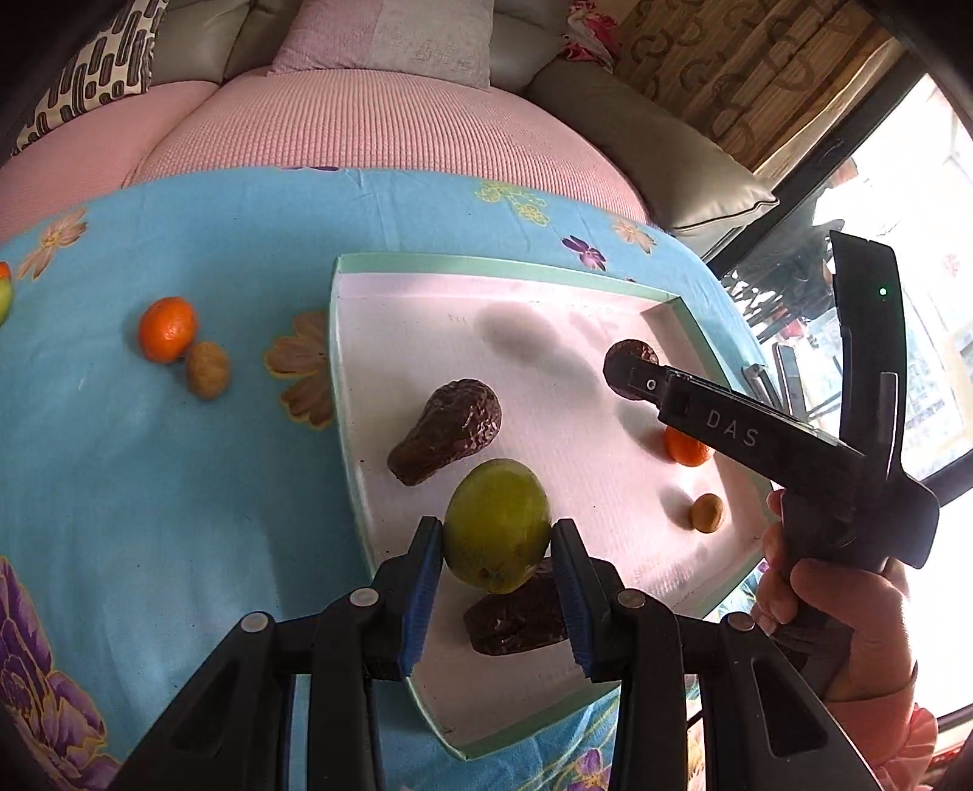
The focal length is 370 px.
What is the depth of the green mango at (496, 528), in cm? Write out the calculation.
Real size ≈ 4.3 cm
Edge pixels: (475, 586), (521, 464)
Size in pixels = √((521 − 475)² + (586 − 464)²) = 130 px
Distance = focal length × real size ÷ size in pixels = 370 × 4.3 ÷ 130 = 12.2 cm
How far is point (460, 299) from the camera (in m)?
0.221
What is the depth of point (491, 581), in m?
0.110
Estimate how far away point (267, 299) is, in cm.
17.3
